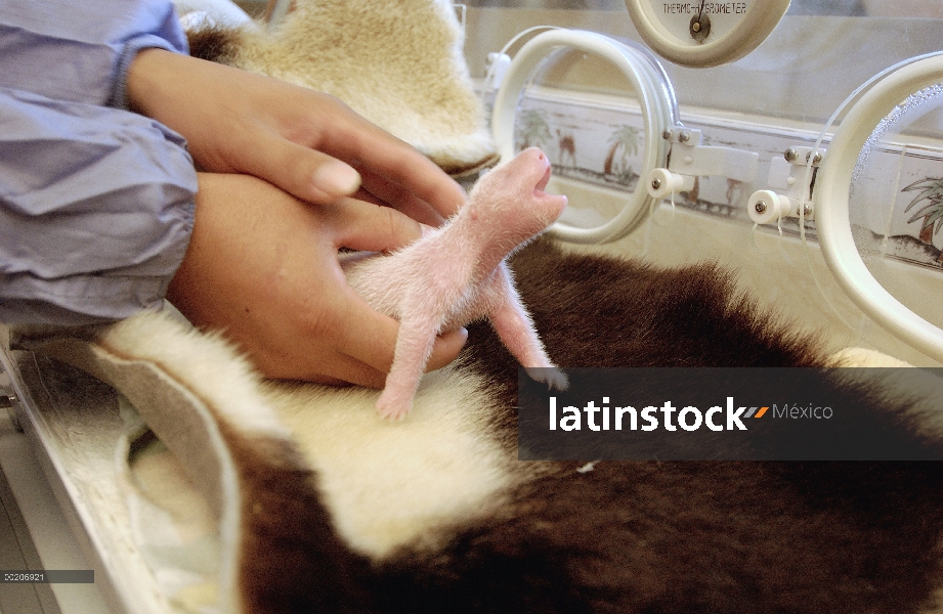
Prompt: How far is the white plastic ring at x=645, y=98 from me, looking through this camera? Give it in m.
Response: The z-distance from the camera to the white plastic ring at x=645, y=98 is 0.561 m.

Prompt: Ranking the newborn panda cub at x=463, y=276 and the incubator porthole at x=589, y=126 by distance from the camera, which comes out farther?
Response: Checking the newborn panda cub at x=463, y=276 against the incubator porthole at x=589, y=126, the farther from the camera turns out to be the incubator porthole.

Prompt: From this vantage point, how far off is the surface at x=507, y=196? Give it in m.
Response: The distance between the lens and the surface at x=507, y=196 is 0.336 m.

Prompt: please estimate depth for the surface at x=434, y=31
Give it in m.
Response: Looking through the camera, the surface at x=434, y=31 is about 0.568 m away.

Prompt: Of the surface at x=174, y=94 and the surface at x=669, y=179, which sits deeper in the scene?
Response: Of the surface at x=174, y=94 and the surface at x=669, y=179, the one farther from the camera is the surface at x=669, y=179.

